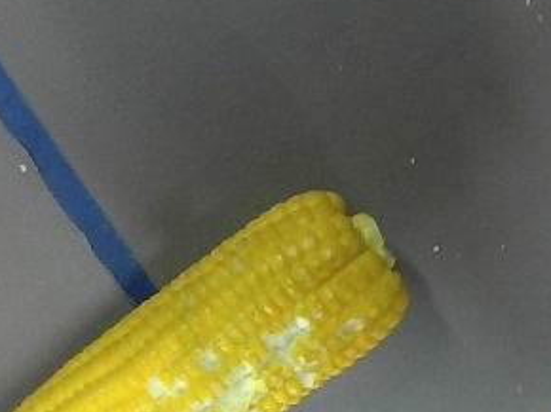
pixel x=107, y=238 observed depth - 29.5 centimetres.
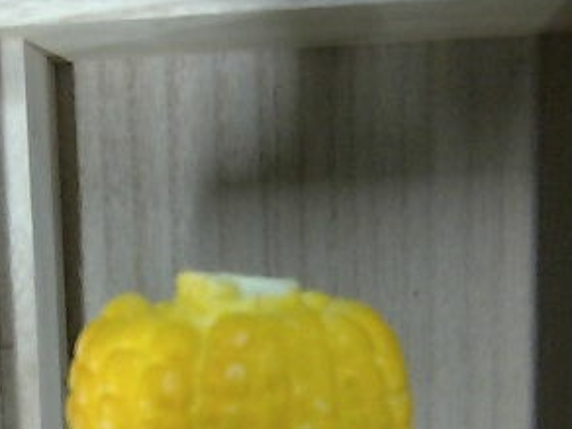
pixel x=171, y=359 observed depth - 11.5 centimetres.
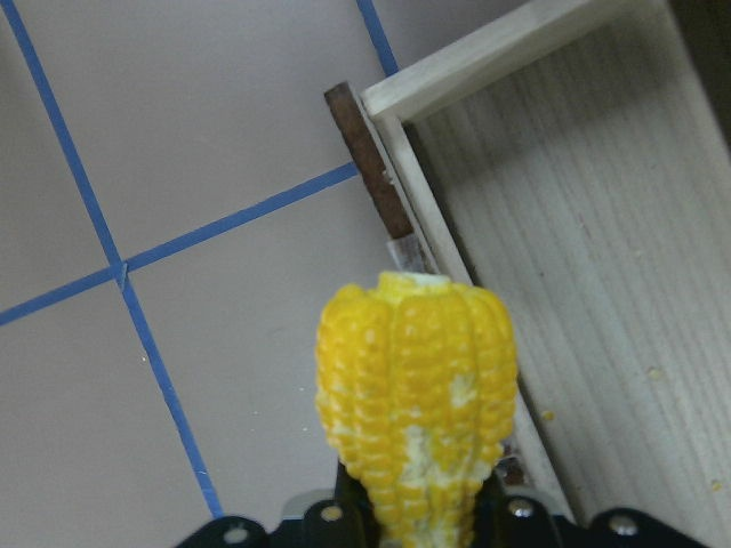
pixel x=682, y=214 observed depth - 29.0 centimetres.
